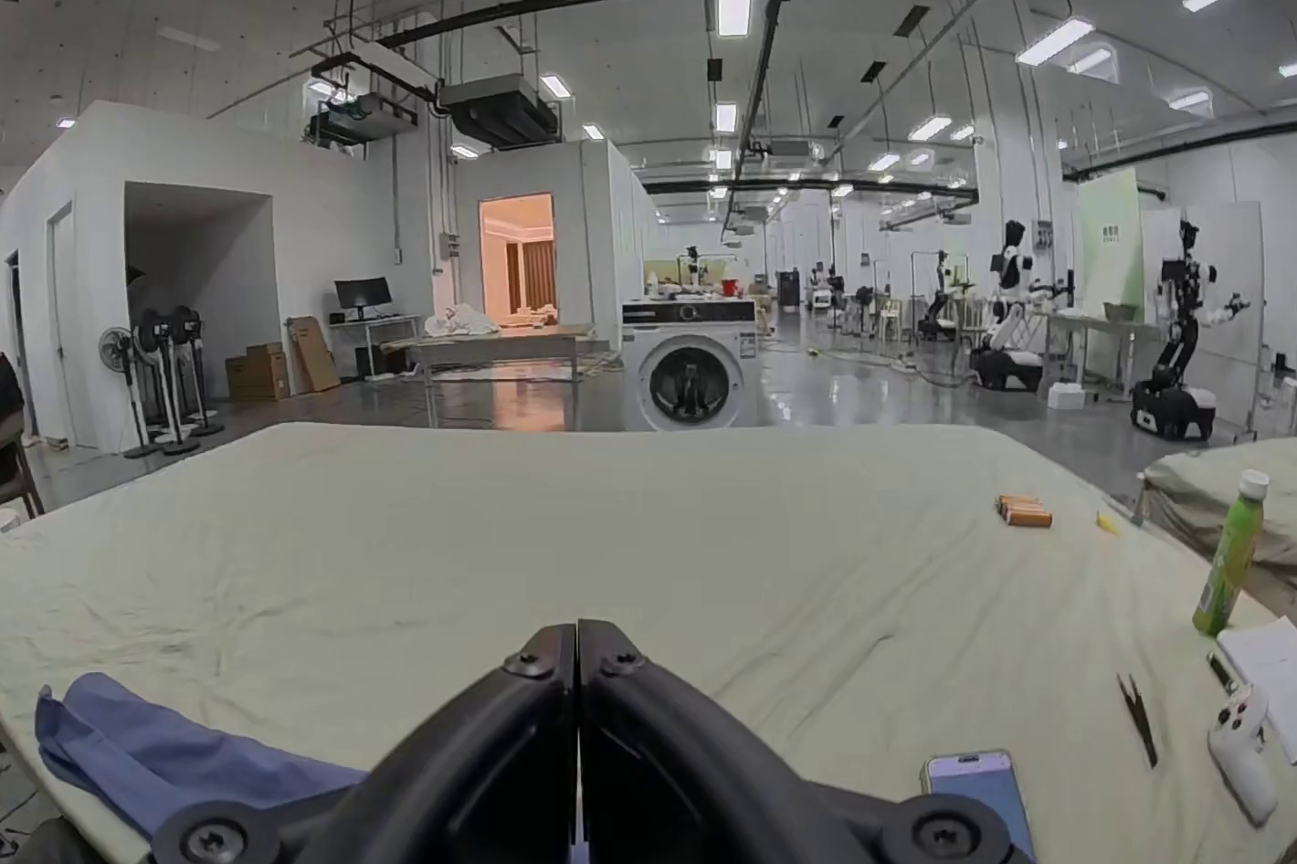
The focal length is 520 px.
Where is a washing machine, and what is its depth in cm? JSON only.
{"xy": [692, 369], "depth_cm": 230.6}
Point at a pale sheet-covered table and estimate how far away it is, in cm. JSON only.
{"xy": [564, 556], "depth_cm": 65.5}
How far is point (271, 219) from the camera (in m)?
5.015
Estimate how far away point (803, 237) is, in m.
7.787
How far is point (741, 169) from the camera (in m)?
7.786
